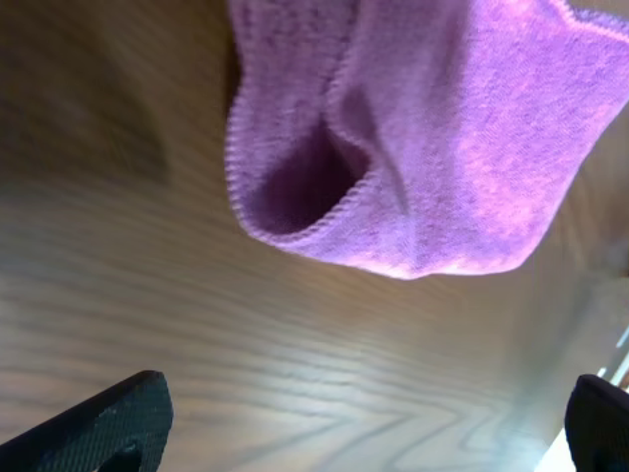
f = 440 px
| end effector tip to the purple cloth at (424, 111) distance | 90 mm |
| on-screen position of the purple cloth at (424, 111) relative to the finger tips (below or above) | above |
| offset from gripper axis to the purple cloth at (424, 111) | right: 20 mm, up: 48 mm |
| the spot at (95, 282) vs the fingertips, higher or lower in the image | higher |
